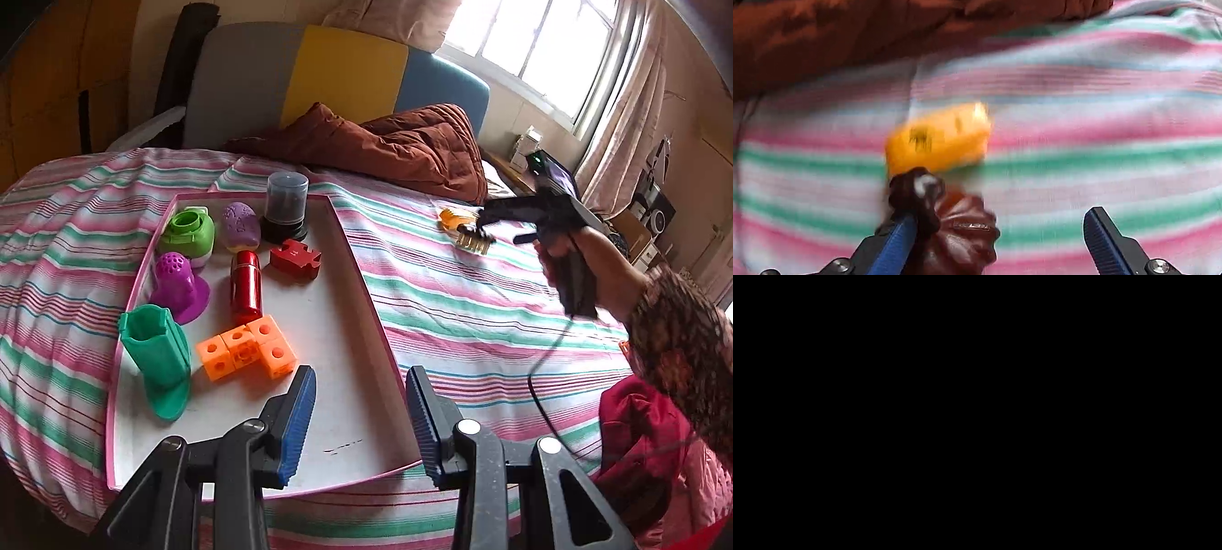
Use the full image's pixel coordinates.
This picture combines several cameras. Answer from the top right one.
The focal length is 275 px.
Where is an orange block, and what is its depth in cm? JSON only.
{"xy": [937, 138], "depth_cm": 15.7}
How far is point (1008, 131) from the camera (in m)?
0.19
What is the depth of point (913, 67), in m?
0.22
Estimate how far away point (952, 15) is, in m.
0.21
